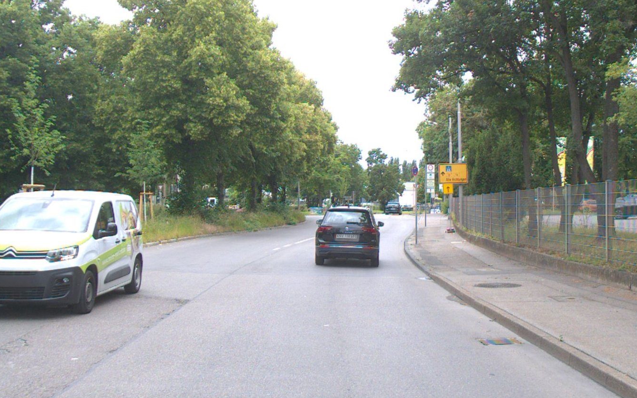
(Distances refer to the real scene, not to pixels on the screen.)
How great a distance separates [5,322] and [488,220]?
2059cm

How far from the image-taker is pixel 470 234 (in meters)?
32.2

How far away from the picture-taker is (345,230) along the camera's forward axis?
67.2 ft

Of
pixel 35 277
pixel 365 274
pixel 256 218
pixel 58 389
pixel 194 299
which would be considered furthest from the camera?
pixel 256 218

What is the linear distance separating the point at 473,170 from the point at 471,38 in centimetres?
1463

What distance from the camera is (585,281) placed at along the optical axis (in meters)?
14.5

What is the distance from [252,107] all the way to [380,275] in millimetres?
24081

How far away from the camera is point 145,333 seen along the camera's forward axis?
964 centimetres

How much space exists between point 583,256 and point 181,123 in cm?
2848

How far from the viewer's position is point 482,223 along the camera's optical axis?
2972 cm

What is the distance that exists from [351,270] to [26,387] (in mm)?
13369

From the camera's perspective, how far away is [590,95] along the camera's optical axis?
22.7m

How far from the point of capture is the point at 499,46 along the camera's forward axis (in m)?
23.0

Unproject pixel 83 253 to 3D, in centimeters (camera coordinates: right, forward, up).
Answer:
(-346, 1137, -77)

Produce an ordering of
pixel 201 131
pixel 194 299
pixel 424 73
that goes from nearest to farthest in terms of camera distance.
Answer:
pixel 194 299, pixel 424 73, pixel 201 131

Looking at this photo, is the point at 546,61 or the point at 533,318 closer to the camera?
the point at 533,318

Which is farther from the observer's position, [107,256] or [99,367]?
[107,256]

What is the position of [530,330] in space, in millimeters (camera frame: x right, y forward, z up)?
(2646, 9451, -1562)

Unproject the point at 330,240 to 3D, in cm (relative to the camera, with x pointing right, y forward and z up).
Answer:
(32, 2054, -106)

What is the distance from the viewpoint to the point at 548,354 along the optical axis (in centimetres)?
833

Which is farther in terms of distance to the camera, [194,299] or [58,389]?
[194,299]

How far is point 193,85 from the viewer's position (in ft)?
141

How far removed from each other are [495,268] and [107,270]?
999 centimetres
